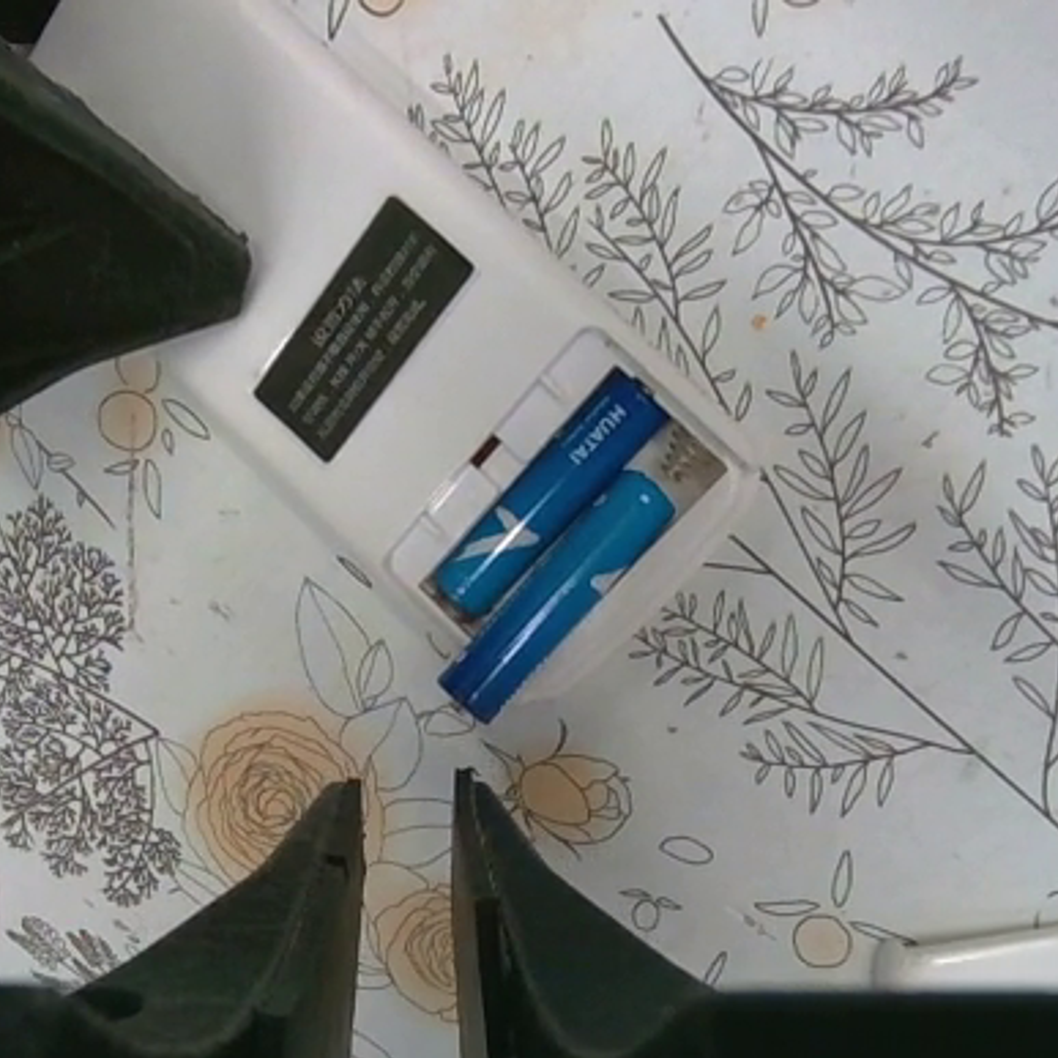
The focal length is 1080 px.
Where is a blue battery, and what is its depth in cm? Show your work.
Pixel: (619, 422)
Opposite edges: (448, 608), (646, 389)
Apparent span = √((646 − 448)² + (608 − 389)²) = 295 px
True span ≈ 4.4 cm
Depth = focal length × true span / apparent span = 1080 × 4.4 / 295 = 16.1 cm
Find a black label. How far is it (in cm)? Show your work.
Pixel: (400, 274)
Opposite edges: (290, 424), (434, 231)
Apparent span = √((434 − 290)² + (424 − 231)²) = 241 px
True span ≈ 3.6 cm
Depth = focal length × true span / apparent span = 1080 × 3.6 / 241 = 16.1 cm
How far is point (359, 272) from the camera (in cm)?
15.8
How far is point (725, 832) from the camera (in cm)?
17.5
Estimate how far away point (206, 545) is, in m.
0.197
